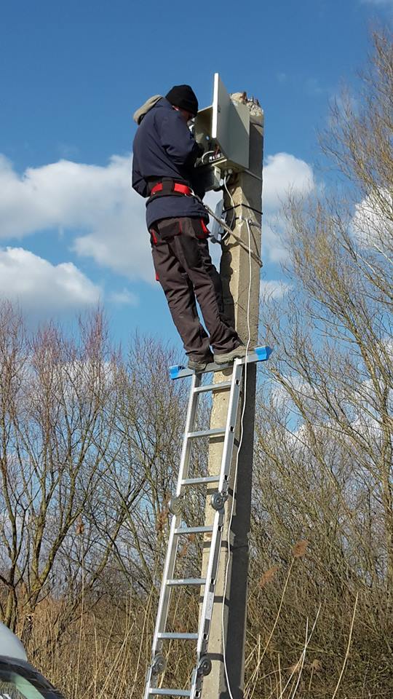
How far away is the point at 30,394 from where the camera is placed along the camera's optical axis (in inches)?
614

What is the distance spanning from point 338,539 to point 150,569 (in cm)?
488

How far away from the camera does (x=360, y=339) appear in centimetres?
1002

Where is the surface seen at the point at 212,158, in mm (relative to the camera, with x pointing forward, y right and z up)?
(4348, 89, 1092)

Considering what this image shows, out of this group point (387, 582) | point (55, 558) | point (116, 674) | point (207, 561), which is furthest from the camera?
point (55, 558)

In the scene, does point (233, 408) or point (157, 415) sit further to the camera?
point (157, 415)

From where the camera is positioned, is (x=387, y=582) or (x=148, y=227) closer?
(x=148, y=227)

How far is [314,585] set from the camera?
316 inches

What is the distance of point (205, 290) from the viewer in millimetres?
4035

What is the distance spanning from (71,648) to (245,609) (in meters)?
3.55

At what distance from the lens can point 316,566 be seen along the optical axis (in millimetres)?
8242

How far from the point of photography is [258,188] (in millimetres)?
4520

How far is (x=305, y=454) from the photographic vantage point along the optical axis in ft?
31.5

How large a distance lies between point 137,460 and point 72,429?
1590 millimetres

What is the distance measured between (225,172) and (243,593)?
2.33 metres

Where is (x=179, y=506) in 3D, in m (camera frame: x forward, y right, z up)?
(3.79, -0.09, -0.78)

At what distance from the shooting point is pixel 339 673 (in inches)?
294

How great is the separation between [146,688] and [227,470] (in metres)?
1.05

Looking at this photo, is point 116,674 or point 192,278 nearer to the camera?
point 192,278

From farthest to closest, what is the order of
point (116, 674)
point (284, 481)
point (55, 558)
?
point (55, 558) > point (284, 481) > point (116, 674)

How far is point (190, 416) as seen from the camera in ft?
13.7

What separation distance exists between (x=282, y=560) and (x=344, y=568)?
1.05 metres

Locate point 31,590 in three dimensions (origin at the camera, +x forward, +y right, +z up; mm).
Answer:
(14047, -3045, -4443)
